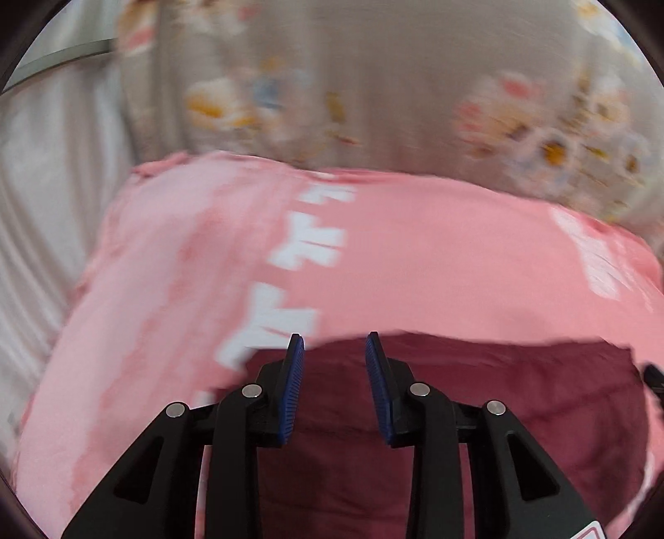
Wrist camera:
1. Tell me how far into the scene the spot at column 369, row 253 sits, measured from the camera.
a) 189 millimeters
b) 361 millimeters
b
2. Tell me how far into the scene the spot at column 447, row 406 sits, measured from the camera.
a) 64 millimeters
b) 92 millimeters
a
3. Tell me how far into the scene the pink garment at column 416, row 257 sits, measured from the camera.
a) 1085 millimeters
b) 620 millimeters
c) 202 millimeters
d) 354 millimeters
d
